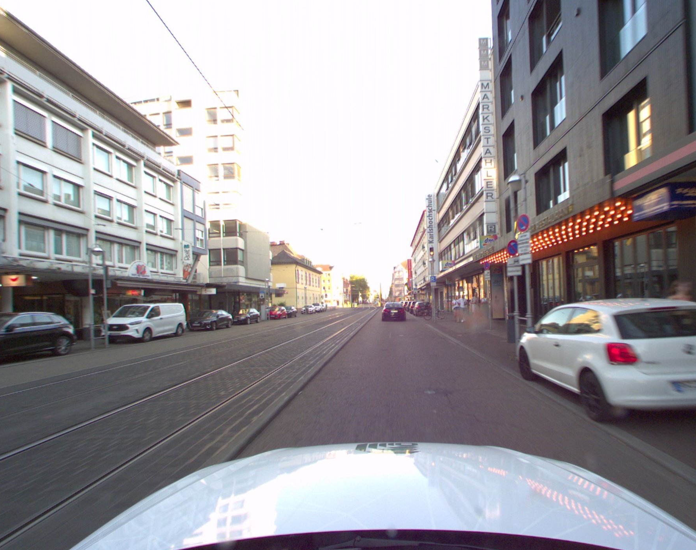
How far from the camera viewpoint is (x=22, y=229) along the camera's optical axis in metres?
19.4

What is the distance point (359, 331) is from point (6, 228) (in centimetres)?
1635

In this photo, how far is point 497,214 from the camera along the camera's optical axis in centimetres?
2148

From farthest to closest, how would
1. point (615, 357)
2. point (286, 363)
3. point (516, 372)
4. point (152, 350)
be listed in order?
point (152, 350) > point (286, 363) > point (516, 372) > point (615, 357)

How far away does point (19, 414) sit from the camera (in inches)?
229

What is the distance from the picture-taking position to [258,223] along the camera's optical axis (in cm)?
5092

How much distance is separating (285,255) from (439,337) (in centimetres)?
5731

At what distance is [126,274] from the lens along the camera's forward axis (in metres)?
26.0

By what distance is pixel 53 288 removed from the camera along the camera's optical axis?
73.2 feet

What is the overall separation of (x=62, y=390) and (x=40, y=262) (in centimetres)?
1519

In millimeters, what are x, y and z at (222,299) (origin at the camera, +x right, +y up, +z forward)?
(-14902, -3110, 47441)

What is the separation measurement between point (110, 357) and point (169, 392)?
8877mm

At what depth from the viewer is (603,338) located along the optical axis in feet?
13.9

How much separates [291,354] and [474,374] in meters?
5.68

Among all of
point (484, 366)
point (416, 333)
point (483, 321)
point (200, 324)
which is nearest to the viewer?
point (484, 366)

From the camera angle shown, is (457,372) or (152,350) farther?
(152,350)

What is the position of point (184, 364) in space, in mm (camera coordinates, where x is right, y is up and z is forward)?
(-4102, -2288, 10013)

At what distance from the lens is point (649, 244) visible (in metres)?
9.13

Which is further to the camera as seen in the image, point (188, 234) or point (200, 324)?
point (188, 234)

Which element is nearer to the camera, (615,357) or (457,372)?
(615,357)

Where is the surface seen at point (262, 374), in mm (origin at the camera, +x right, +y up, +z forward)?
(-1747, -2075, 8068)

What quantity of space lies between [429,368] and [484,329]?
408 inches

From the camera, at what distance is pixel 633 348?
3.94 metres
